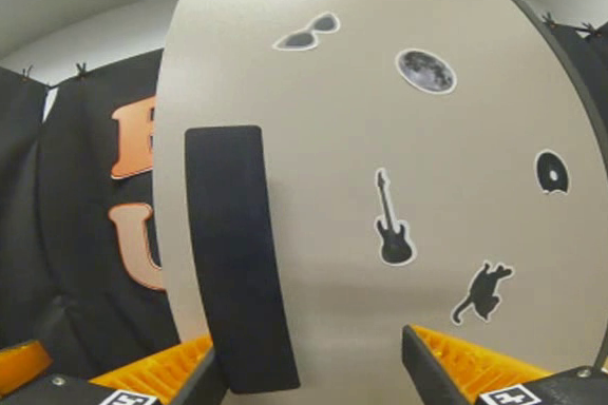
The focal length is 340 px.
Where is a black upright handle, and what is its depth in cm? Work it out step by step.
Location: (236, 257)
Endpoints: (194, 266), (275, 254)
Size in the image = √((275 − 194)² + (266 − 254)²) = 82 px
True size ≈ 3.3 cm
Distance from the camera = focal length × true size ÷ size in the image = 340 × 3.3 ÷ 82 = 13.7 cm
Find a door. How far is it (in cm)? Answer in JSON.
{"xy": [378, 237], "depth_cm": 18.0}
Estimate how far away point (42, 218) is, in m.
0.670
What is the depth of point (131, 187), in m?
0.703
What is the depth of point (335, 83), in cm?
19.5
